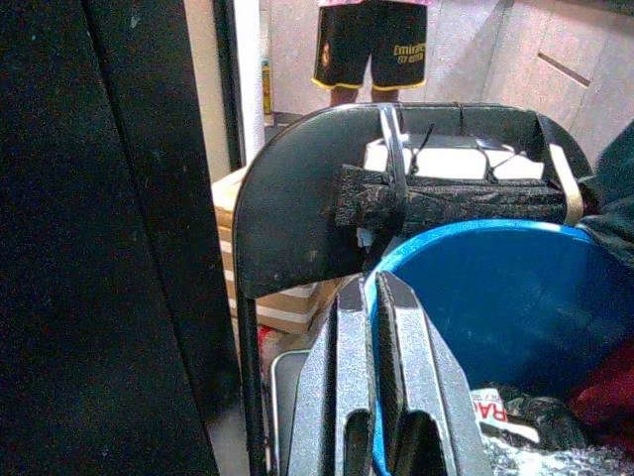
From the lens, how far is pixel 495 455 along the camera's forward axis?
353mm

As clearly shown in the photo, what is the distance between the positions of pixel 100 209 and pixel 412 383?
0.19 m

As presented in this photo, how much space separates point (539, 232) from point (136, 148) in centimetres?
31.7

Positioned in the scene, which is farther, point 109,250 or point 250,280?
point 250,280

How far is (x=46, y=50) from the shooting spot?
158mm

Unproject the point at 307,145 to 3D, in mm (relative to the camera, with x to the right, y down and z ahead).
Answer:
(-13, -93, 405)

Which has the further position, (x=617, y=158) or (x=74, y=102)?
(x=617, y=158)

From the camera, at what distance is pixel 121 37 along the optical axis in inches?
7.80

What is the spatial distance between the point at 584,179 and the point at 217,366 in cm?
40.3

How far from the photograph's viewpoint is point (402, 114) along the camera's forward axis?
405 millimetres

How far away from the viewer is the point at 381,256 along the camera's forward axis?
37.8 cm

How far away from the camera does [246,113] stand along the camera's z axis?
103.2 centimetres

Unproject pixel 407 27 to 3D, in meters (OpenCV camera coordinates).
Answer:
(0.240, -0.585, 1.117)

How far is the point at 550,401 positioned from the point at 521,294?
121 mm

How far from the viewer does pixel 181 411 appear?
33.0 cm

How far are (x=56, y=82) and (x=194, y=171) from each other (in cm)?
13.1

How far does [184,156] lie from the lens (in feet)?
0.91

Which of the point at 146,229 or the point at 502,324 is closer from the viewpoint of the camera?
the point at 146,229

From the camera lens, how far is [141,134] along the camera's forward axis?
0.738 ft

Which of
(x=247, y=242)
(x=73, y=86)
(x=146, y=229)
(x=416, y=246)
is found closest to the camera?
(x=73, y=86)

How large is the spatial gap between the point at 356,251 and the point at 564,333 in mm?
214

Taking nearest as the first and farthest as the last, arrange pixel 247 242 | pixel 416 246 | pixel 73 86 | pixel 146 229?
pixel 73 86 → pixel 146 229 → pixel 416 246 → pixel 247 242

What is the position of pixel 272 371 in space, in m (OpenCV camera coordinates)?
(-0.080, 0.221, 0.670)
